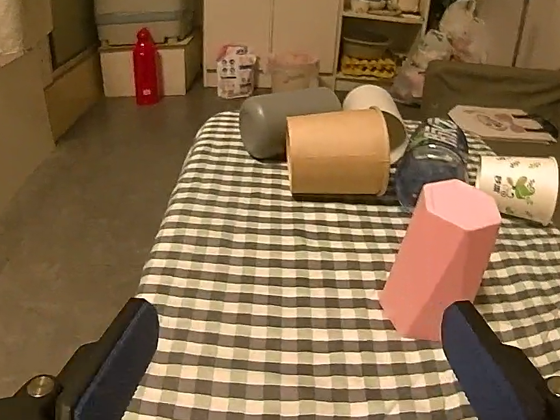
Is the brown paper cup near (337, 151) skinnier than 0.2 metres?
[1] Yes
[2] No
[1]
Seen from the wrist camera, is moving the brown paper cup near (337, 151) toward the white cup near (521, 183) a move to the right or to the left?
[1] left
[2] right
[2]
